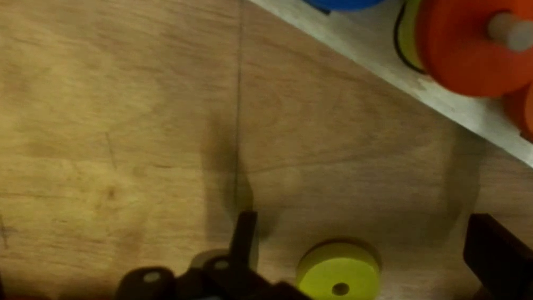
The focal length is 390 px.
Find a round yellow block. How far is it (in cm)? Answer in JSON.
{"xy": [340, 278], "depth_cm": 17.0}
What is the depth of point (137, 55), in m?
0.130
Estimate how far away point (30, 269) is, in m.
0.176
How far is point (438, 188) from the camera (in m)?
0.158
